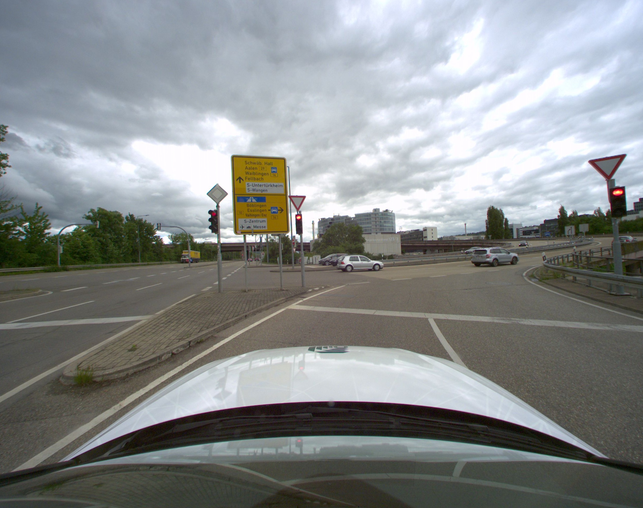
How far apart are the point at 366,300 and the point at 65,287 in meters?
16.4

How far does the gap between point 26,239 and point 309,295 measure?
3944 centimetres

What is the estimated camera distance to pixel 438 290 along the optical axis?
381 inches

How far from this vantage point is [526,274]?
1457cm

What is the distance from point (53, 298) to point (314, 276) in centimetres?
1289

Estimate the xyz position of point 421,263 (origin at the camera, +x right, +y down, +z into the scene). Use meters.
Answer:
(11.49, 1.10, 27.74)

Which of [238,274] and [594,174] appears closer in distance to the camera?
[594,174]

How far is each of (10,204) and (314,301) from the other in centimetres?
3806

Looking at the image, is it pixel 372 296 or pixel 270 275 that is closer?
pixel 372 296

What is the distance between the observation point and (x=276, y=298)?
7992 mm

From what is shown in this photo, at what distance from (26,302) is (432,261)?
106ft

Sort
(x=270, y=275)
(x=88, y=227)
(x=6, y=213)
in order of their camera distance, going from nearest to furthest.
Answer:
(x=270, y=275)
(x=6, y=213)
(x=88, y=227)

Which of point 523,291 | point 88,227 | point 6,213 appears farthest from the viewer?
point 88,227

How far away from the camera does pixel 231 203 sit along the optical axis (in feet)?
32.8

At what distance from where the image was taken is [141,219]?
54813 millimetres

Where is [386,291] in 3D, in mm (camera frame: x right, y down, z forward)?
(2605, 1476, 9697)

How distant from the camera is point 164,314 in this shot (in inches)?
235

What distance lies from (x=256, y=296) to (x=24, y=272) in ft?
113

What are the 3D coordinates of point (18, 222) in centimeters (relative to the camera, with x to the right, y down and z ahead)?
(-3336, -343, 2728)

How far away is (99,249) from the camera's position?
41940mm

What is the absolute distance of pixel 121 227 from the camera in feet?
163

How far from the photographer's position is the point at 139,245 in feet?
184

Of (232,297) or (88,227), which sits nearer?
(232,297)
